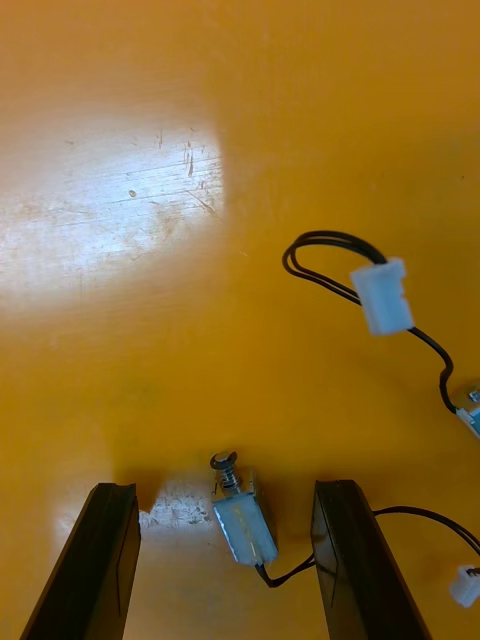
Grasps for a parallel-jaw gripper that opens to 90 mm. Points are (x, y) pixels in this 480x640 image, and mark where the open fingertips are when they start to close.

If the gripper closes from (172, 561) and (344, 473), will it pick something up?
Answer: Yes

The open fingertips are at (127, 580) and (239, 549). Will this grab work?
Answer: No

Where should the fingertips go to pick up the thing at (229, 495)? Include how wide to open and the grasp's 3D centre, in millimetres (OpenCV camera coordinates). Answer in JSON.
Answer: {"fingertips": [[182, 514], [307, 483]], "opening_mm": 34, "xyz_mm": [3, 49, 102]}

